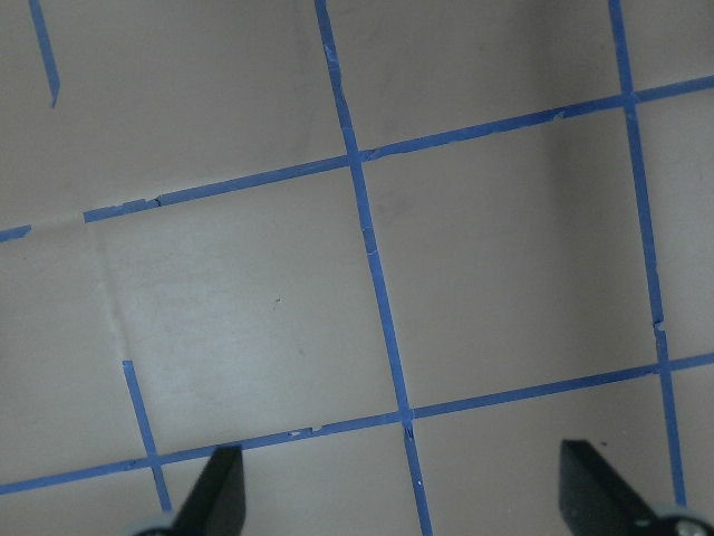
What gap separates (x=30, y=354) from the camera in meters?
0.486

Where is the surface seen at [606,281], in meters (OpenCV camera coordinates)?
(0.216, 0.015, 0.459)

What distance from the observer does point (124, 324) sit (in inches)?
18.85

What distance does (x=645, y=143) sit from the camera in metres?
0.441

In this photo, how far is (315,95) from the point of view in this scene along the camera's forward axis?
1.460ft

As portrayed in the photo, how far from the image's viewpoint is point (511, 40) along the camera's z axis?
433mm

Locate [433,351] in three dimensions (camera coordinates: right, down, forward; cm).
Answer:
(6.4, 7.9, 47.3)

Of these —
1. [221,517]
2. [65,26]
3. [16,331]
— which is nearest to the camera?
[221,517]

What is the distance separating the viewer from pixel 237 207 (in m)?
0.461

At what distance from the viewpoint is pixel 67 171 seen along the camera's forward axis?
461 mm

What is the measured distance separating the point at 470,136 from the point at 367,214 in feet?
0.365

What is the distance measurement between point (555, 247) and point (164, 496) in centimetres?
43.8

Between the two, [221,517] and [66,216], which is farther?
[66,216]

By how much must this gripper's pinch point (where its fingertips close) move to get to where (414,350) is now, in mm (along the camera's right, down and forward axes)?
(36, 18, 314)

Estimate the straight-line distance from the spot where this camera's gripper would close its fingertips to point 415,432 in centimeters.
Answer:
34.2

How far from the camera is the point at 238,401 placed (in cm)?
48.6

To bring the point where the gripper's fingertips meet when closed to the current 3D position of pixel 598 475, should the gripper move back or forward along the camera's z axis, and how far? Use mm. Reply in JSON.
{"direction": "back", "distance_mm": 36}

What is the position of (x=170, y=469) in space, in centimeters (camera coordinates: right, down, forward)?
(-18.7, 19.8, 49.7)

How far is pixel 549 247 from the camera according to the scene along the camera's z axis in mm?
456

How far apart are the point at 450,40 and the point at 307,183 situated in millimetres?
171

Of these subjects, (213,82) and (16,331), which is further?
(16,331)

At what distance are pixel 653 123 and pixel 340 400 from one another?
1.206 feet

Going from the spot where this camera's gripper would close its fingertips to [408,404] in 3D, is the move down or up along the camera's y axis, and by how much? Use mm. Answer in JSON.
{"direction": "down", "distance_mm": 71}

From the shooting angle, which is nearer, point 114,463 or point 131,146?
point 131,146

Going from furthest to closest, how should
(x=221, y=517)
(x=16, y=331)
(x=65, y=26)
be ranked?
(x=16, y=331) → (x=65, y=26) → (x=221, y=517)

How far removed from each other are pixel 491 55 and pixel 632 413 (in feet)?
1.136

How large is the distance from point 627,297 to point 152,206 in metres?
0.433
